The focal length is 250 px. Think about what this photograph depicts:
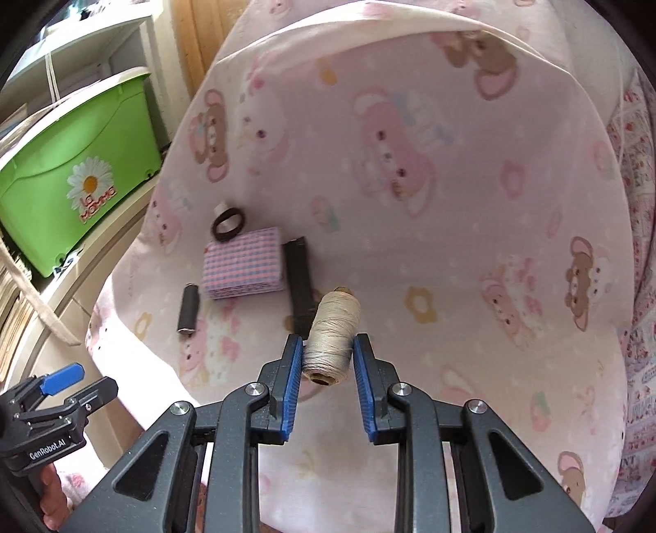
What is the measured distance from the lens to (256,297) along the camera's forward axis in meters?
0.216

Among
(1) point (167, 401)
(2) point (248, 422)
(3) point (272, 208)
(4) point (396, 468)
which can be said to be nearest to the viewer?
(2) point (248, 422)

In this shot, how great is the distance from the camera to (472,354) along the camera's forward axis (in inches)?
6.19

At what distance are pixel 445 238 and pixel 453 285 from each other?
0.151 ft

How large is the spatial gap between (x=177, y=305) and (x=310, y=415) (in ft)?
0.552

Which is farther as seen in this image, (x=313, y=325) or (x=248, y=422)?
(x=313, y=325)

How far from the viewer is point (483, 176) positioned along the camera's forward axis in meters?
0.132

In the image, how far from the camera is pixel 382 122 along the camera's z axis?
0.138 meters

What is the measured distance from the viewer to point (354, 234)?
0.200 m

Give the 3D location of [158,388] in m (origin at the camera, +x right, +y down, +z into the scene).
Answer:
(-0.141, 0.093, 0.159)

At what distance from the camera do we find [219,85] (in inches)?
6.92

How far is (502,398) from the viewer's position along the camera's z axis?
13.0 cm

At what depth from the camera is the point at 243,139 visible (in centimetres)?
16.5

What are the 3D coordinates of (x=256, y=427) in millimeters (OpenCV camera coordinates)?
(-21, 45, 63)

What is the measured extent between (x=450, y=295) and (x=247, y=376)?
0.173 m

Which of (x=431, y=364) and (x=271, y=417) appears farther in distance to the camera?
(x=431, y=364)

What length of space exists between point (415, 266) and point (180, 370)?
0.696ft

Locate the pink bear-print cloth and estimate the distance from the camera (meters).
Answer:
(451, 205), 0.155 meters
